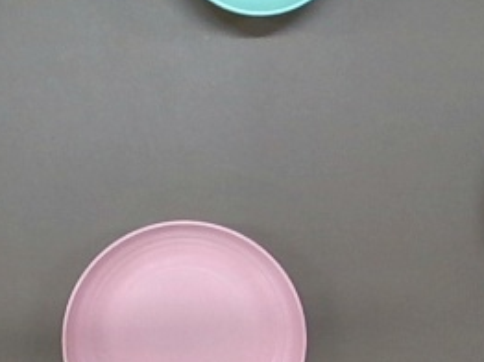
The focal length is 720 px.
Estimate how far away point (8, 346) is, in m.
0.60
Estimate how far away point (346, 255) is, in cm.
60.1
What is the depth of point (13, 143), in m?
0.58
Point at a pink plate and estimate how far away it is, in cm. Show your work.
Position in the image: (181, 331)
Endpoints: (63, 340), (305, 340)
Size in pixels = 305 - 63 = 242 px
True size ~ 19.6 cm
Depth = focal length * true size / size in pixels = 720 * 19.6 / 242 = 58.3 cm
